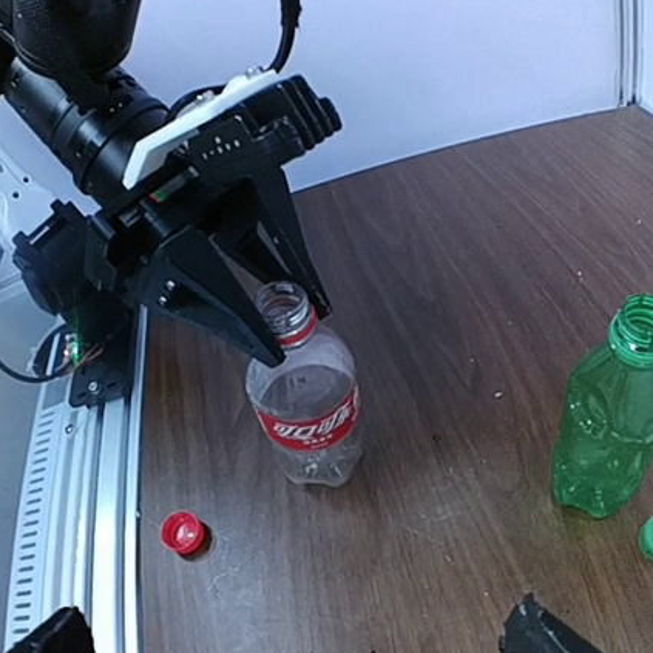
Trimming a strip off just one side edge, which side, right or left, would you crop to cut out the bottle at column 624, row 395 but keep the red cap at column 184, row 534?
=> Right
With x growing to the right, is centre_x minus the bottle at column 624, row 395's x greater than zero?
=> No
